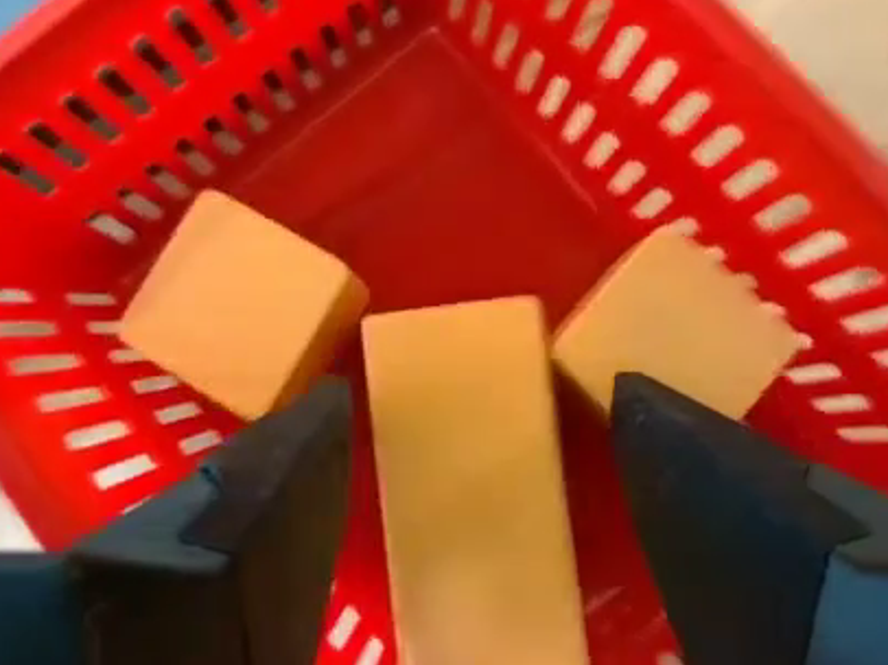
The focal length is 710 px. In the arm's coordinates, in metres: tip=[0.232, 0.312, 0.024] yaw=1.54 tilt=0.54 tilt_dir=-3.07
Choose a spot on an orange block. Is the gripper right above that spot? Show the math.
Orange block: at (250, 302)
Going straight down, the gripper lands at: (492, 409)
Error right in the picture ≈ -0.040 m
Error up in the picture ≈ 0.018 m
Picture right, in the arm's axes = (cos(yaw), sin(yaw)) = (cos(1.54), sin(1.54)) = (0.031, 1.000)
Picture up, in the arm's axes = (-sin(yaw), cos(yaw)) = (-1.000, 0.031)
Move = error right · picture right + error up · picture up = -0.040 · (0.031, 1.000) + 0.018 · (-1.000, 0.031) = (-0.019, -0.039) m
Goal = tip + move = (0.232, 0.312) + (-0.019, -0.039) = (0.213, 0.273) m
Distance to move = √((-0.019)² + (-0.039)²) = 0.043 m
Lined up (within 0.02 m)? 0.043 ≥ 0.02, so no
